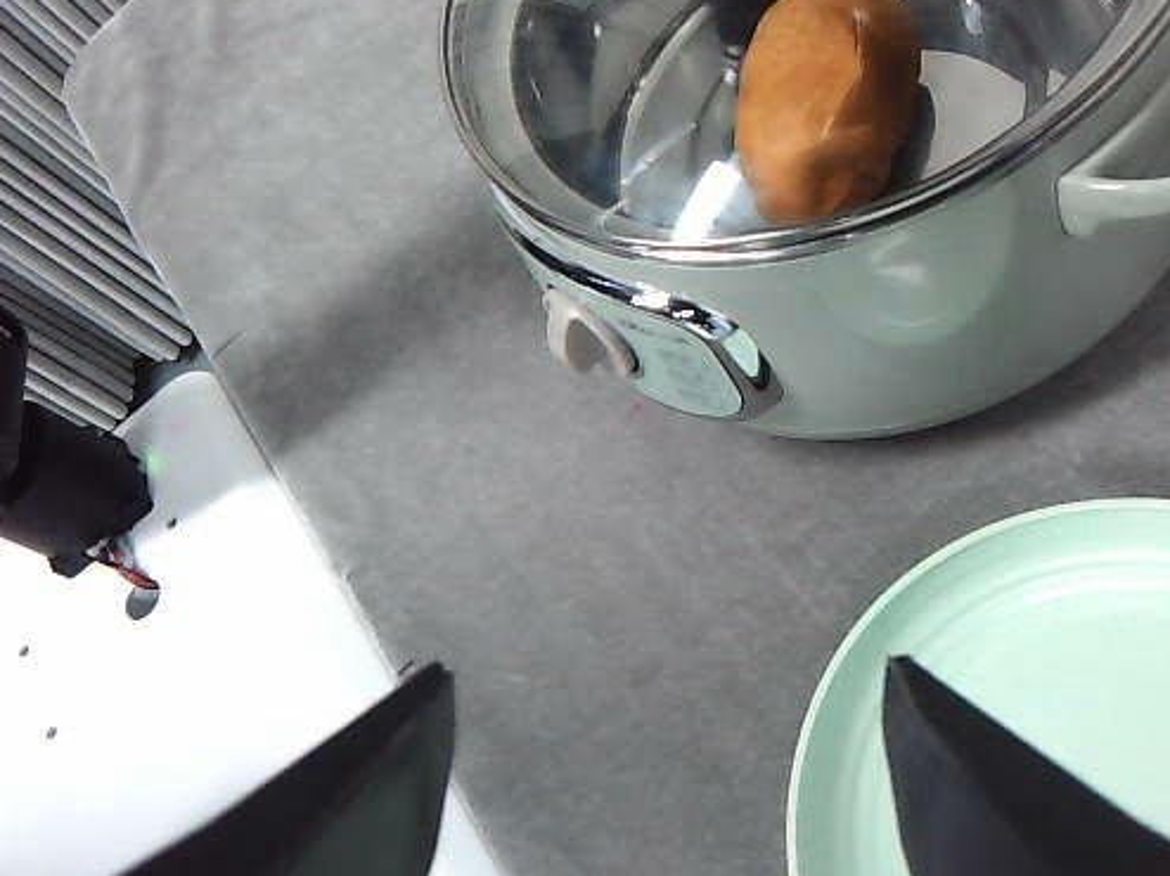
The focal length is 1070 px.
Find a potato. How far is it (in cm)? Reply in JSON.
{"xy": [830, 62], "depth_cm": 34.6}
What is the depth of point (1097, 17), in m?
0.36
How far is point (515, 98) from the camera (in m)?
0.37
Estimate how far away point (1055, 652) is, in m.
0.34
